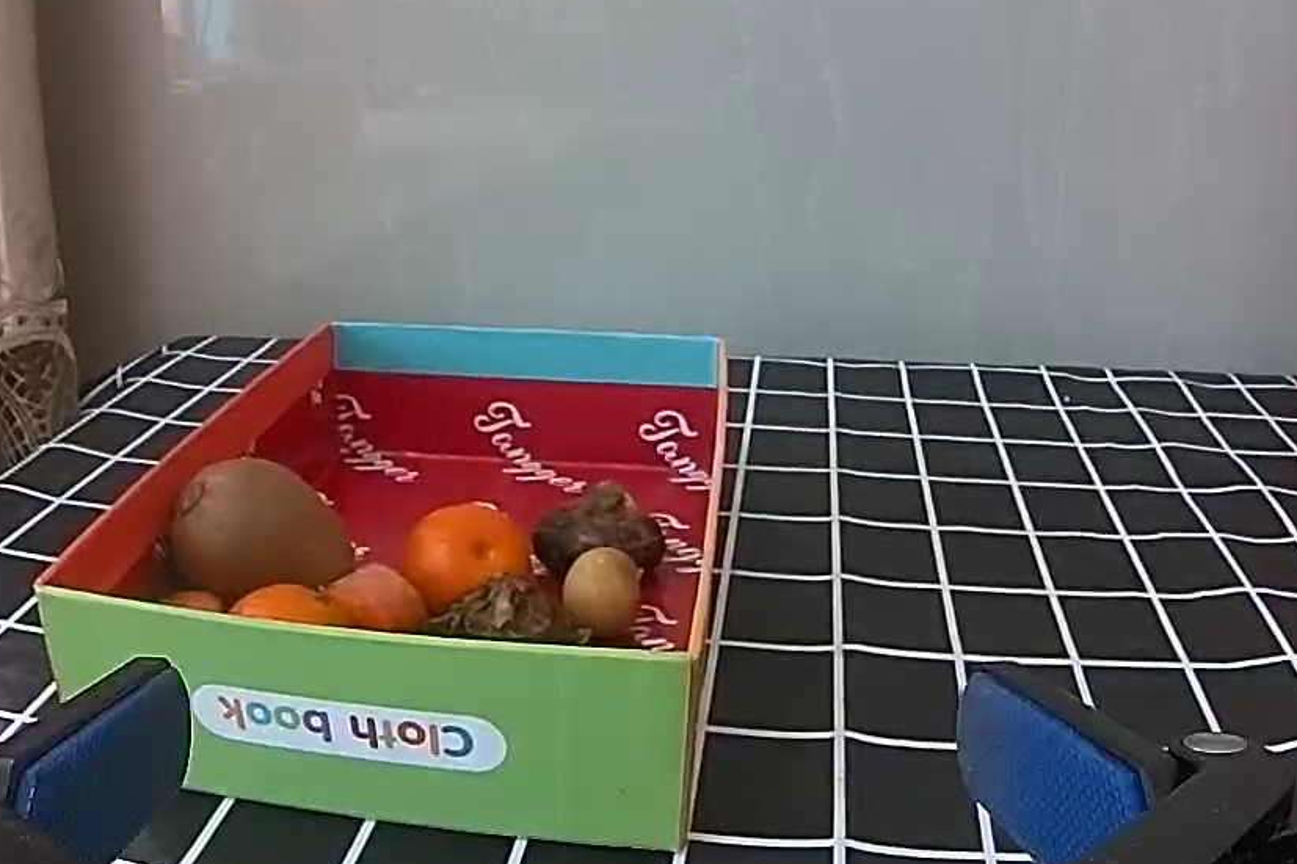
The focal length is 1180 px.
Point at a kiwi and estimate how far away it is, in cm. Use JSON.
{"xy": [251, 526], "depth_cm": 33.0}
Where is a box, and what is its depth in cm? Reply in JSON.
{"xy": [435, 731], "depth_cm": 26.0}
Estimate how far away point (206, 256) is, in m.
0.702
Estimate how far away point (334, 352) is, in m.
0.485
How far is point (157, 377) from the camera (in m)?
0.587
